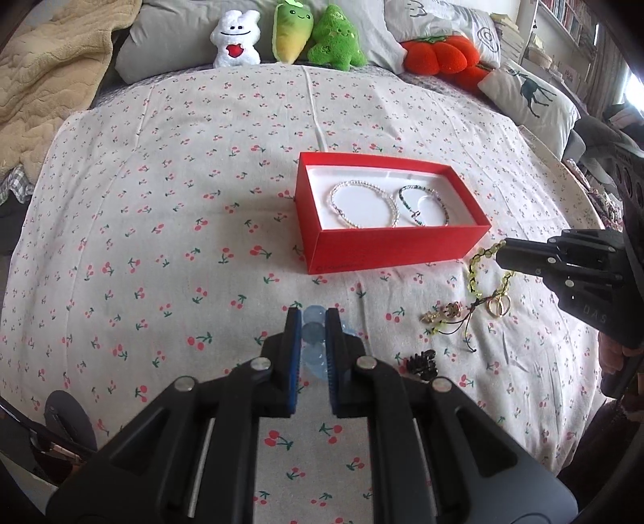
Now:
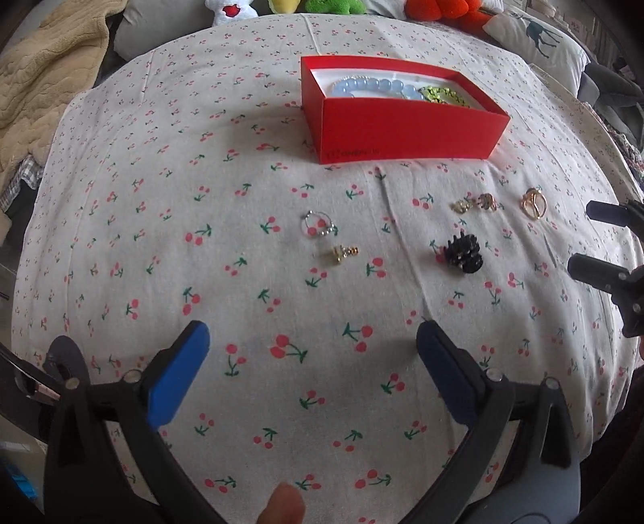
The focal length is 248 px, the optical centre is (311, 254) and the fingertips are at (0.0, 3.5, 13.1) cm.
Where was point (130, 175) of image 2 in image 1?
[125, 250]
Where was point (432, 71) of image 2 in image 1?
[424, 166]
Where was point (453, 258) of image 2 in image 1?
[413, 370]
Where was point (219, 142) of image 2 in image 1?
[214, 235]
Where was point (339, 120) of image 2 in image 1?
[330, 247]
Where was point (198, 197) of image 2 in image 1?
[196, 298]
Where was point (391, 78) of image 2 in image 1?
[384, 179]
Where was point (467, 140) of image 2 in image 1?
[445, 249]
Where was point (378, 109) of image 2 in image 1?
[366, 238]
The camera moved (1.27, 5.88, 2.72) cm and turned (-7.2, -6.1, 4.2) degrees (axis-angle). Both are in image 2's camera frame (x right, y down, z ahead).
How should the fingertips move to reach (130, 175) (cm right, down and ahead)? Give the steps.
Same point in image 1: (125, 250)
Lens distortion: too large to triangulate
Depth ≈ 18.2 cm
Right of the camera ≈ -17.2 cm
Down from the camera ≈ -7.5 cm
Offset = (right, down, depth) - fingertips = (-17.2, -7.5, 18.2) - (0.0, 3.5, 13.1) = (-17.2, -11.0, 5.1) cm
Between the fingers? no
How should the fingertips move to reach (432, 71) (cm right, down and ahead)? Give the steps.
Same point in image 1: (424, 166)
Lens distortion: too large to triangulate
Depth ≈ 18.4 cm
Right of the camera ≈ 12.8 cm
Down from the camera ≈ -19.2 cm
Offset = (right, down, depth) - fingertips = (12.8, -19.2, 18.4) - (0.0, 3.5, 13.1) = (12.8, -22.7, 5.3) cm
Between the fingers? no
